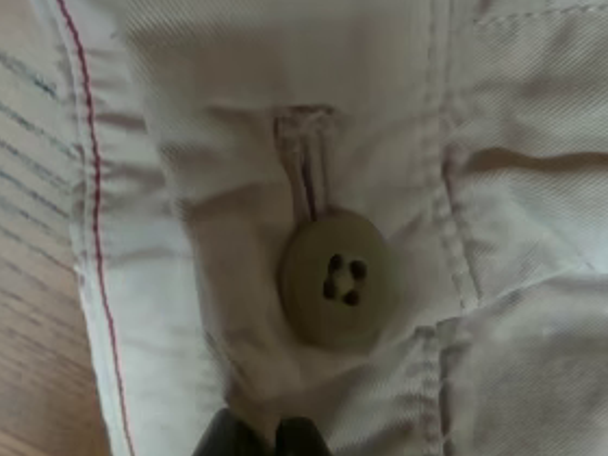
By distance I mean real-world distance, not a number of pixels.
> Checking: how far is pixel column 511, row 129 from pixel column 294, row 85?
Around 4.5 cm
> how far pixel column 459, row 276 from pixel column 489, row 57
Around 4.5 cm
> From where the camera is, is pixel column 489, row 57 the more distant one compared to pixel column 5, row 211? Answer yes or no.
No
